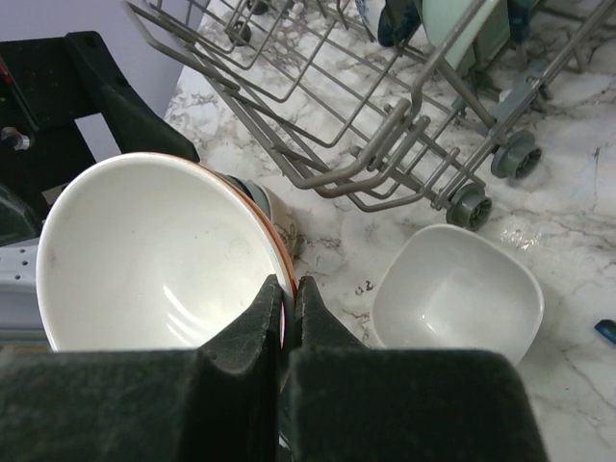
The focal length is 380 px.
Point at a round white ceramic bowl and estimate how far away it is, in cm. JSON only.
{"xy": [452, 291], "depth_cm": 29.0}
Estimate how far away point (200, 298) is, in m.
0.178
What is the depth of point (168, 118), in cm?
72.8
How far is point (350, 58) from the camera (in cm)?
42.3
